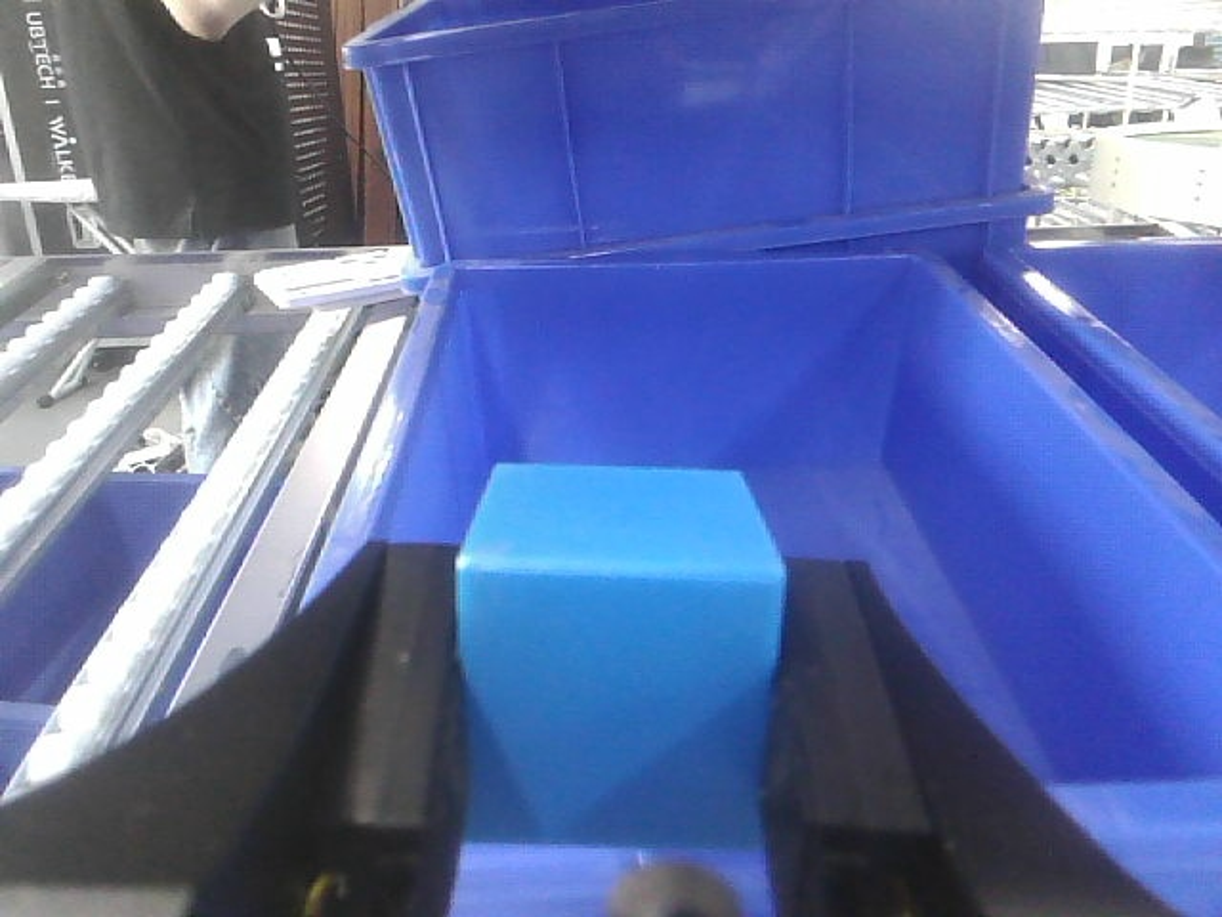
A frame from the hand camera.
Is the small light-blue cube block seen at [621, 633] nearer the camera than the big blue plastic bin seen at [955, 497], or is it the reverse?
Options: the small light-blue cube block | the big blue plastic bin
the small light-blue cube block
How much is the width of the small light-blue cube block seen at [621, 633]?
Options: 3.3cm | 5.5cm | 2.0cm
3.3cm
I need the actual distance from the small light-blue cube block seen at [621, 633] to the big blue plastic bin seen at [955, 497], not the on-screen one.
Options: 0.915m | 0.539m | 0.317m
0.539m
